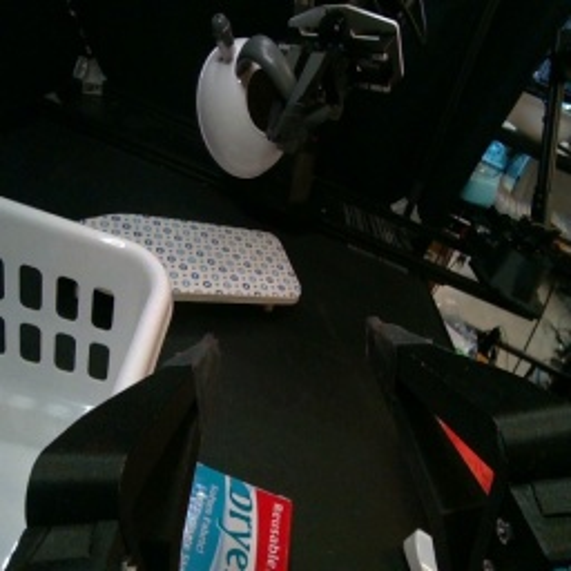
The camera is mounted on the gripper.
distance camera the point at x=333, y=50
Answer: approx. 37.6 centimetres
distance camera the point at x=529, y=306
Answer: approx. 69.1 centimetres
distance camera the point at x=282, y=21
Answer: approx. 70.4 centimetres
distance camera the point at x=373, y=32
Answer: approx. 36.9 centimetres
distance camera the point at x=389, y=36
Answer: approx. 37.0 centimetres
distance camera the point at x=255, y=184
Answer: approx. 65.3 centimetres
